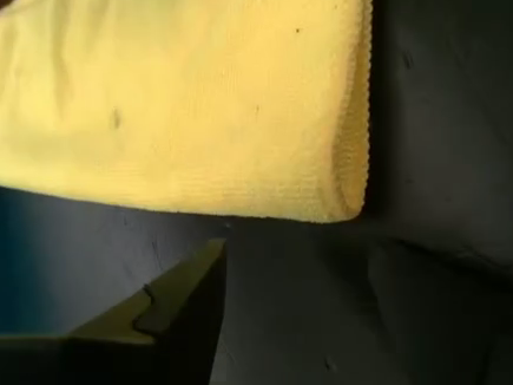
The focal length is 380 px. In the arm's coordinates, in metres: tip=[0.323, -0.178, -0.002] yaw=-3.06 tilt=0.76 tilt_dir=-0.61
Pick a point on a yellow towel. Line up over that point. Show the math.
Yellow towel: pixel (168, 98)
Where the gripper would land: (312, 258)
Error right in the image ≈ -0.065 m
Error up in the image ≈ 0.063 m
Image right, in the arm's axes = (cos(yaw), sin(yaw)) = (cos(-3.06), sin(-3.06)) = (-0.997, -0.082)
Image up, in the arm's axes = (-sin(yaw), cos(yaw)) = (0.082, -0.997)
Move = error right × image right + error up × image up = -0.065 × (-0.997, -0.082) + 0.063 × (0.082, -0.997) = (0.070, -0.057) m
Goal = tip + move = (0.323, -0.178) + (0.070, -0.057) = (0.393, -0.235) m
Length of the move = √(0.070² + (-0.057)²) = 0.090 m
Lined up to begin with (within 0.02 m)? 0.090 ≥ 0.02, so no
